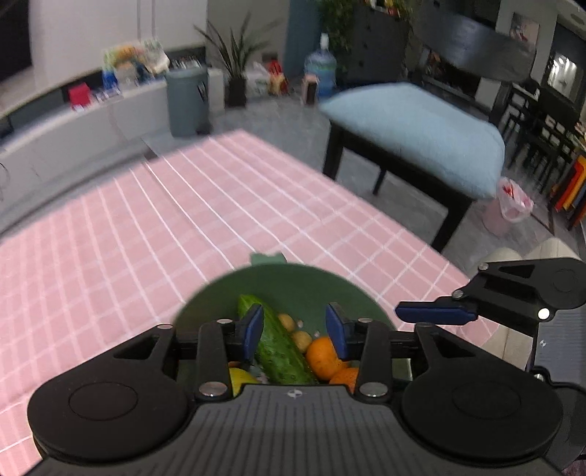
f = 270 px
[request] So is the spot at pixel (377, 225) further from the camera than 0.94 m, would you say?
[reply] Nope.
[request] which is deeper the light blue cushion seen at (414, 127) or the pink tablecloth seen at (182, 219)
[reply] light blue cushion
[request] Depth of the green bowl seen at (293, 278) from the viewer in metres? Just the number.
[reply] 0.259
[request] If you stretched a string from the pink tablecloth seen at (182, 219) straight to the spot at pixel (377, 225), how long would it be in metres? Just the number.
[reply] 0.304
